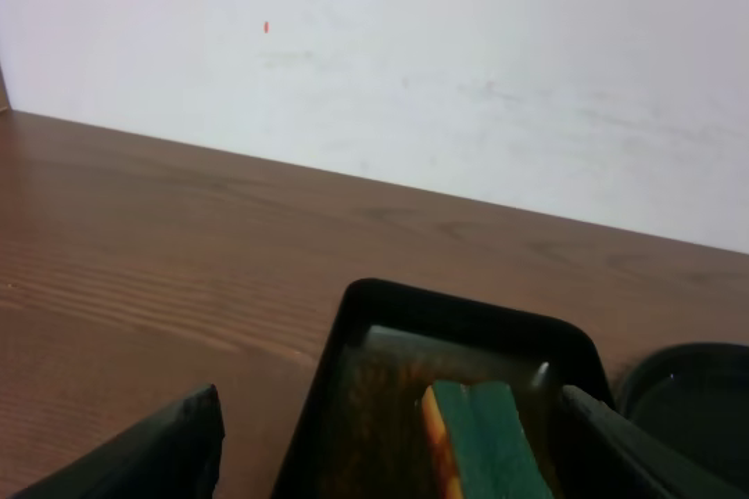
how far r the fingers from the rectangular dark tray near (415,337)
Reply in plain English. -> Measured from the fingertips, the rectangular dark tray near (415,337) is 25.8 cm away.
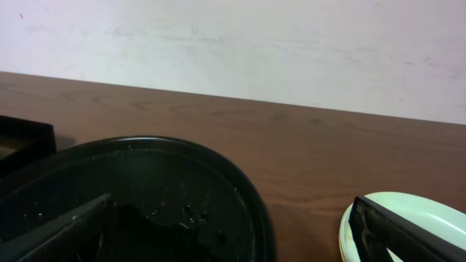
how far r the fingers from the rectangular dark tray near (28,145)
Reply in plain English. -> Measured from the fingertips, the rectangular dark tray near (28,145) is 37.6 cm away.
